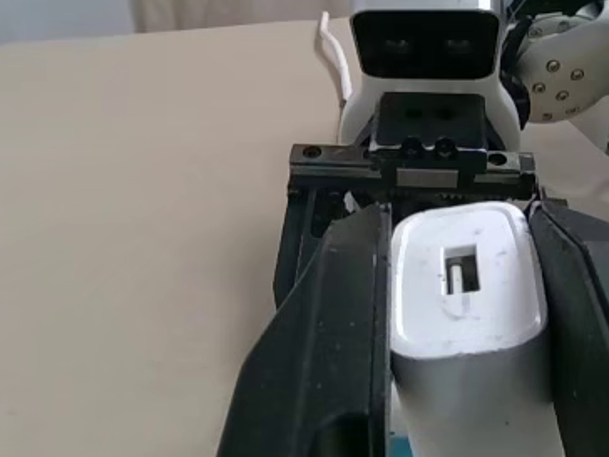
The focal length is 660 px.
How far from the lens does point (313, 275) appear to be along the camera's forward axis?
0.08 meters

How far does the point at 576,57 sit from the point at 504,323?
0.22m

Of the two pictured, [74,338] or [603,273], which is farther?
[74,338]

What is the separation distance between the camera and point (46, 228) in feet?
1.11

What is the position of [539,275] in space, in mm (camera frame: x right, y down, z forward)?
(32, 6, 87)

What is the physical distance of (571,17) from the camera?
0.846 feet

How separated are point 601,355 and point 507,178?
0.15 m

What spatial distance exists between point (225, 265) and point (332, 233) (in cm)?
20.7

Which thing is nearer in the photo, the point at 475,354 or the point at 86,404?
the point at 475,354

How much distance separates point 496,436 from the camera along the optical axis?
0.286 ft

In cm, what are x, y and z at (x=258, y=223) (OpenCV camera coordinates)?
(-2.1, -0.3, 32.0)

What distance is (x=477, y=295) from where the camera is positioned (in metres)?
0.09

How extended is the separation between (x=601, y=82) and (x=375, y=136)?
13.0cm

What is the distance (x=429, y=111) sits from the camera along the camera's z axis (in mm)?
209

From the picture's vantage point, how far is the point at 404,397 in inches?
3.46

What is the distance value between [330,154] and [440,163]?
0.120 ft

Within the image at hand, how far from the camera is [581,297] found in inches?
2.83

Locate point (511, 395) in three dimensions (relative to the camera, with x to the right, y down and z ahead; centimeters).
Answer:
(2.6, 2.1, 8.3)

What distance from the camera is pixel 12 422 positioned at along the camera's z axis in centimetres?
23.1

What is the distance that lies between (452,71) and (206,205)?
0.18m

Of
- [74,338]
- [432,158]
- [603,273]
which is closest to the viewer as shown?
[603,273]

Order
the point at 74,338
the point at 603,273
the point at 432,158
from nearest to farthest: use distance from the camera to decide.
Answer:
the point at 603,273, the point at 432,158, the point at 74,338
